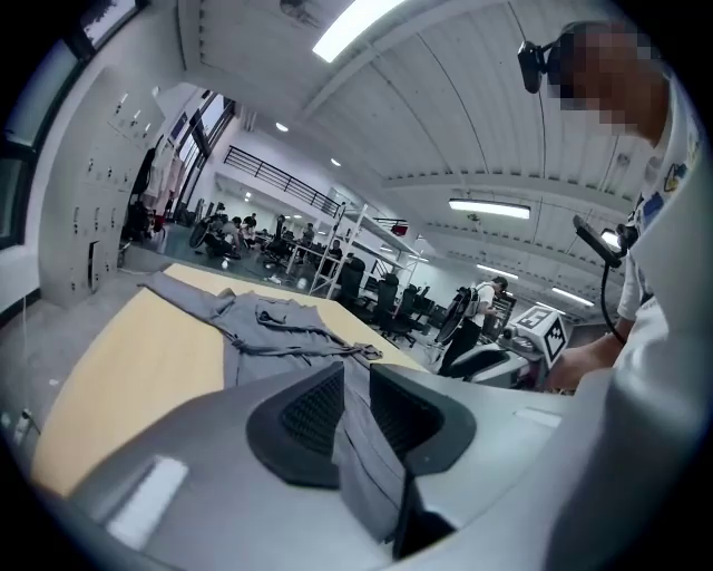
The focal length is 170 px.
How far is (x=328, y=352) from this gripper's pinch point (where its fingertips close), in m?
0.423

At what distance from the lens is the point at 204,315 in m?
0.373

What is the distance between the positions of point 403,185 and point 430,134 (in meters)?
1.165

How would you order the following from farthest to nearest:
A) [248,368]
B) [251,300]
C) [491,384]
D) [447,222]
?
[447,222]
[251,300]
[248,368]
[491,384]

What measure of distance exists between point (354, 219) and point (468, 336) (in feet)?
8.367

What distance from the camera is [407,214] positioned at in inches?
152.31

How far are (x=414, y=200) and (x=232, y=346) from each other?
3.971m

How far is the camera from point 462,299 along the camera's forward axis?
2.136 m

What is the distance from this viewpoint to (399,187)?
2794 mm

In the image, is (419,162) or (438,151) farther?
(419,162)

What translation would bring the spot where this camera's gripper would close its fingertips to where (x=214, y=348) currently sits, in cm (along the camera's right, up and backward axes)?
(-33.2, -9.8, -19.9)

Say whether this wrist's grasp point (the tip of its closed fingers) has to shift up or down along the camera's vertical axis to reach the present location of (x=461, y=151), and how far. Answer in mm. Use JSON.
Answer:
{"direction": "up", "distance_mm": 1684}

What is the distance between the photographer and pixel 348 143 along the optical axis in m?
2.315

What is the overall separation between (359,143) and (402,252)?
8.561ft

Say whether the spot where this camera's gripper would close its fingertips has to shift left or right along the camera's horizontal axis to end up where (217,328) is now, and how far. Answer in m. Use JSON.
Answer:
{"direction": "left", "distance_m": 0.378}

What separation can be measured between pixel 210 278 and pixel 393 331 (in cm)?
227.1

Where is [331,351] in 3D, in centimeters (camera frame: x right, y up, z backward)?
(-7.2, -21.5, -50.3)

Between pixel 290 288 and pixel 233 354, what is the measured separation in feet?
8.635

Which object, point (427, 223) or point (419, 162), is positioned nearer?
point (419, 162)

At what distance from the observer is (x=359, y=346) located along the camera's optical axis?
2.066 ft

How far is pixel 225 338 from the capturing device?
0.350 meters

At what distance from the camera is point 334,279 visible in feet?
8.407

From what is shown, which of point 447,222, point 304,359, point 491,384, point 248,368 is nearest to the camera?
point 491,384

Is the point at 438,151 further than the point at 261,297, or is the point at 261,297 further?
the point at 438,151

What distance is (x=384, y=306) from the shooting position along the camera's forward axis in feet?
8.564

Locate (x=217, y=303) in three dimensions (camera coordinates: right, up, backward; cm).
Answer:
(-42.9, -6.5, -44.3)

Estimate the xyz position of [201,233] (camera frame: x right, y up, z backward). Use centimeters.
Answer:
(-241.5, 78.5, -205.1)
